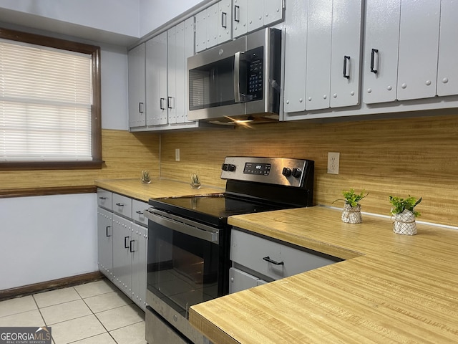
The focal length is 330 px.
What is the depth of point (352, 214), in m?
1.483
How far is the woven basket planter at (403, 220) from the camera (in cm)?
130.3
